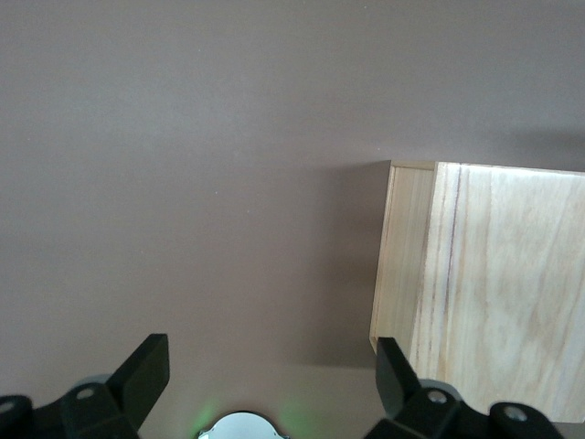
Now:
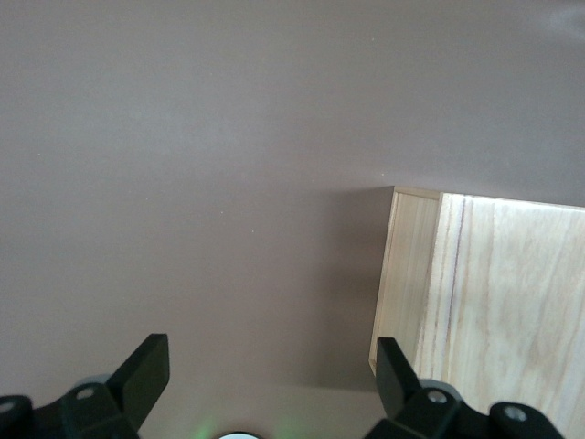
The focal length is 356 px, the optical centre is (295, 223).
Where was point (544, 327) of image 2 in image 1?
[544, 297]
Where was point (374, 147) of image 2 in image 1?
[369, 121]
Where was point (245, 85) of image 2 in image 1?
[234, 61]
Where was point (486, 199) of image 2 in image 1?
[483, 167]
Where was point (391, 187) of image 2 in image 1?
[388, 162]
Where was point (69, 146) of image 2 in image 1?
[59, 131]
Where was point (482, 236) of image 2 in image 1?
[479, 206]
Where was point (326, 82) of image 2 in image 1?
[318, 55]
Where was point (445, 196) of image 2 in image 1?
[440, 165]
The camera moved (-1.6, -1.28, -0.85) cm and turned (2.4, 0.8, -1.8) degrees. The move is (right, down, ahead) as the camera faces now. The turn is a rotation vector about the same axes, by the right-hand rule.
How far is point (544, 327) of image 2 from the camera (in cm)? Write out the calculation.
Match in image 1: (544, 297)
Lens distortion: small
Corrected for the turn = (544, 297) rotated by (-2.4, -0.8, 1.8) degrees = (536, 320)
Disparity in x = 536 - 544 = -8 px, too small to triangulate
Depth by eye ≈ 46.5 cm
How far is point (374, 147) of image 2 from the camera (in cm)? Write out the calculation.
Match in image 1: (369, 121)
Lens distortion: small
Corrected for the turn = (369, 121) rotated by (-2.4, -0.8, 1.8) degrees = (366, 139)
Disparity in x = 366 - 374 = -8 px, too small to triangulate
Depth by eye ≈ 63.6 cm
